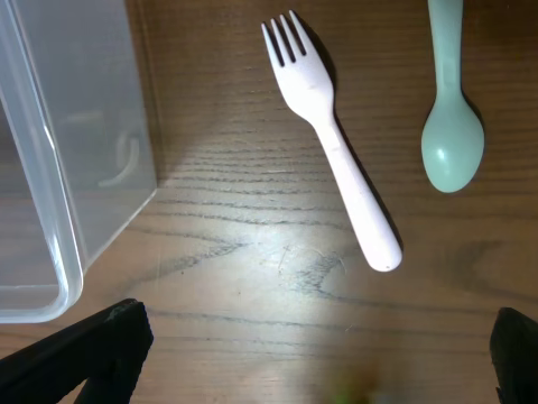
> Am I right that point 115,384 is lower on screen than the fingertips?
Yep.
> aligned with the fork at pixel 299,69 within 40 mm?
nope
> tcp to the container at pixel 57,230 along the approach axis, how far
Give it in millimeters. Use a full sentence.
The remaining forward travel before the fingers are even with the container at pixel 57,230 is 30 mm.
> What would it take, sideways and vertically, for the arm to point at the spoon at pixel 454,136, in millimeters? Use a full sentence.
To center the spoon at pixel 454,136 on the tool axis, the gripper moves 73 mm to the right and 22 mm up.
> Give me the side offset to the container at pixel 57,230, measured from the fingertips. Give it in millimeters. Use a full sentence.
The horizontal offset in the image from the tool tip to the container at pixel 57,230 is 83 mm to the left.
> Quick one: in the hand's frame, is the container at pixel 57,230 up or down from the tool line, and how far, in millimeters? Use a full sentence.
In end-effector coordinates, the vertical delta from the gripper's pointing axis to the container at pixel 57,230 is 14 mm up.
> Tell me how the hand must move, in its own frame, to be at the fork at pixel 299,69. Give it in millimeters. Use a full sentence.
In the end effector's own frame, reaching the fork at pixel 299,69 takes a move of 8 mm to the left, 56 mm up and 119 mm forward.
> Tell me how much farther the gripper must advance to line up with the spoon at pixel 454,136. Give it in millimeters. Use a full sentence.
For the fingertips to be even with the spoon at pixel 454,136, the arm must advance 118 mm.
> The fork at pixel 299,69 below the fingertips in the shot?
Nope.
